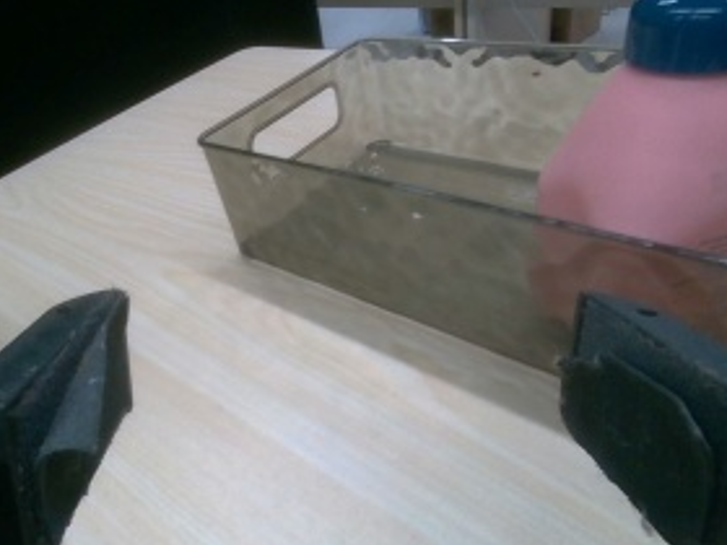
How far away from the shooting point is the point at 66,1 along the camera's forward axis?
40.06 inches

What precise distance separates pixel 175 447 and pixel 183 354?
57 millimetres

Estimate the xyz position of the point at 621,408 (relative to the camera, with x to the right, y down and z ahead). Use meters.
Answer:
(0.038, 0.020, 0.088)

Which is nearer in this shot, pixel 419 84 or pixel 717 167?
pixel 717 167

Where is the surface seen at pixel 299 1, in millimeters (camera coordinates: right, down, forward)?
(-152, -637, 1320)

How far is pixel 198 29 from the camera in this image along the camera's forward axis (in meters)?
1.347

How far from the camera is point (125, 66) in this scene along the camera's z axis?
1.176m

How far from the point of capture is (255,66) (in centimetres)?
61.3

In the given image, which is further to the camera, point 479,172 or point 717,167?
point 479,172

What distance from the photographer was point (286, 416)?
242 mm

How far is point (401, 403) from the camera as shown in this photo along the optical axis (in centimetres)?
24.1

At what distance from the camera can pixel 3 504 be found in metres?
0.060

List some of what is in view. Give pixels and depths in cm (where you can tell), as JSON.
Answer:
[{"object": "bottle", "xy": [681, 164], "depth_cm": 17.5}, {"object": "bin", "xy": [315, 125]}]

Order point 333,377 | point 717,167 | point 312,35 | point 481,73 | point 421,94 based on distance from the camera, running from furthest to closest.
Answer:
point 312,35 → point 421,94 → point 481,73 → point 333,377 → point 717,167

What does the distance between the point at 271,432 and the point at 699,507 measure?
18.5cm

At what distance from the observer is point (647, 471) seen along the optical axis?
0.083 metres

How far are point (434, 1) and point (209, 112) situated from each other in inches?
52.85

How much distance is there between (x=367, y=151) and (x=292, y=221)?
0.145 meters
